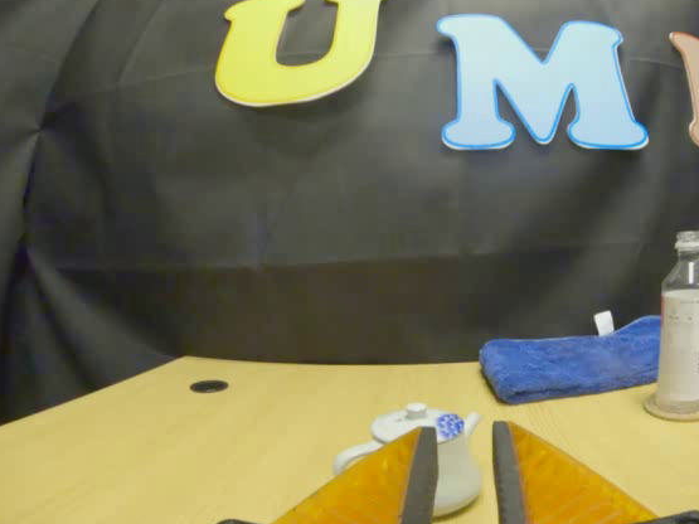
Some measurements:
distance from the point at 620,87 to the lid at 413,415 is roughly 73.0 cm
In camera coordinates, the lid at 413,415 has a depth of 26.4 cm.
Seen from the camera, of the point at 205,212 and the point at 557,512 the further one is the point at 205,212.
